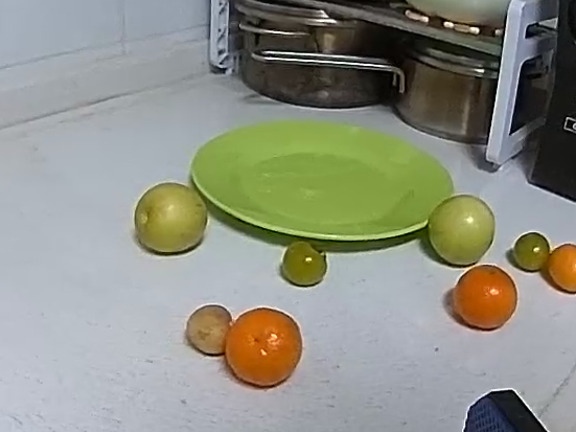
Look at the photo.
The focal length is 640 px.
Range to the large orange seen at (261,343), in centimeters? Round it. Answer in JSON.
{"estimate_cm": 32}
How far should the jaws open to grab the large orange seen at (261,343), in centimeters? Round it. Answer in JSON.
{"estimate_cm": 4}
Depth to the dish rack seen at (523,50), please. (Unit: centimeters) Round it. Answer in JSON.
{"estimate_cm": 52}
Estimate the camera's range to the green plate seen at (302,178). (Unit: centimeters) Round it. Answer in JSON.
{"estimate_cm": 55}
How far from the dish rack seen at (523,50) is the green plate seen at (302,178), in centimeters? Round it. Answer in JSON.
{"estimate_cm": 24}
